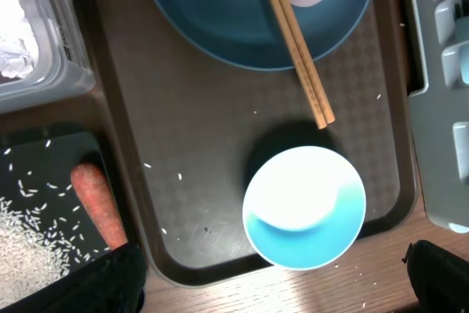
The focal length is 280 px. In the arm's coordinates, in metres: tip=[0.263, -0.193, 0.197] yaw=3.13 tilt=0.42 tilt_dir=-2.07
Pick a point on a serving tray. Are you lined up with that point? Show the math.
Serving tray: pixel (211, 156)
Going straight down, the gripper lands at: (232, 171)
Gap right in the picture ≈ -0.021 m
Gap up in the picture ≈ 0.016 m
Picture right, in the arm's axes = (cos(yaw), sin(yaw)) = (cos(3.13), sin(3.13)) = (-1.000, 0.012)
Picture up, in the arm's axes = (-sin(yaw), cos(yaw)) = (-0.012, -1.000)
Move = gap right · picture right + gap up · picture up = -0.021 · (-1.000, 0.012) + 0.016 · (-0.012, -1.000) = (0.021, -0.016) m
Goal = tip + move = (0.263, -0.193) + (0.021, -0.016) = (0.284, -0.209) m
Length of the move = √(0.021² + (-0.016)²) = 0.026 m
Lined up (within 0.02 m)? 0.026 ≥ 0.02, so no
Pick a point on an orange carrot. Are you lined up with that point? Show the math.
Orange carrot: pixel (97, 204)
Going straight down, the gripper lands at: (232, 171)
Gap right in the picture ≈ -0.122 m
Gap up in the picture ≈ -0.025 m
Picture right, in the arm's axes = (cos(yaw), sin(yaw)) = (cos(3.13), sin(3.13)) = (-1.000, 0.012)
Picture up, in the arm's axes = (-sin(yaw), cos(yaw)) = (-0.012, -1.000)
Move = gap right · picture right + gap up · picture up = -0.122 · (-1.000, 0.012) + (-0.025) · (-0.012, -1.000) = (0.122, 0.024) m
Goal = tip + move = (0.263, -0.193) + (0.122, 0.024) = (0.385, -0.169) m
Length of the move = √(0.122² + 0.024²) = 0.124 m
Lined up (within 0.02 m)? 0.124 ≥ 0.02, so no
